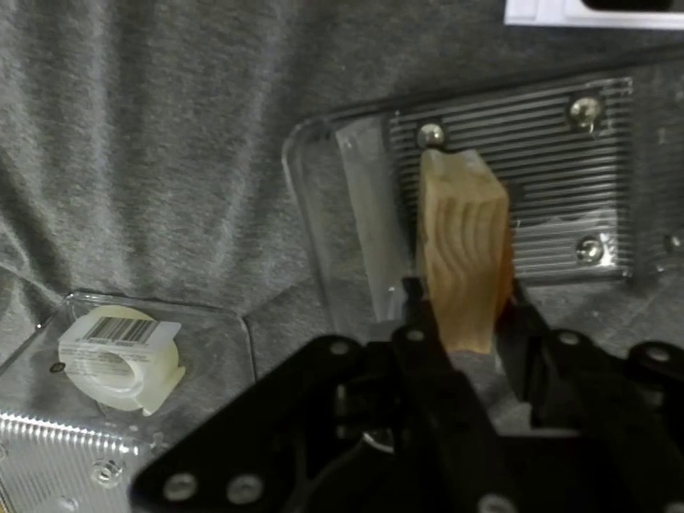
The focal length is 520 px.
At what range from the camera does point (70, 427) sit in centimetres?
20.8

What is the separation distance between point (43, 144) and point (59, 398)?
0.357 feet

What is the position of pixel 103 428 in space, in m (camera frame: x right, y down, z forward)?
(-0.091, 0.066, 0.206)

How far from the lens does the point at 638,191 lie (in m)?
0.182

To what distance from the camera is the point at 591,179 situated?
0.184 metres

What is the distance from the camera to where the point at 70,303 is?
273 mm

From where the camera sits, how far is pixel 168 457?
88 millimetres

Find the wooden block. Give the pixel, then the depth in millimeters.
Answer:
[462,242], 149 millimeters

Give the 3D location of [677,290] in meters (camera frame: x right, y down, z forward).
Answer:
(0.129, 0.013, 0.193)

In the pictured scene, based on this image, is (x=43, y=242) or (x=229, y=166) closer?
(x=229, y=166)

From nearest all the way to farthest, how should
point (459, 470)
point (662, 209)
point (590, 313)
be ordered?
point (459, 470)
point (662, 209)
point (590, 313)

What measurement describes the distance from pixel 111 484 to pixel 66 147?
141mm

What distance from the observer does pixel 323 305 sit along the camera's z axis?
23.8 centimetres

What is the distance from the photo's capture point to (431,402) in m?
0.093

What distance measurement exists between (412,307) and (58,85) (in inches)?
6.90

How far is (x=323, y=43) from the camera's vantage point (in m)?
0.186

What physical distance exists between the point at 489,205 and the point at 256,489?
98 millimetres

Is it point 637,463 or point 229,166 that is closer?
point 637,463

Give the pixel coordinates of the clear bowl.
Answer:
(670, 163)
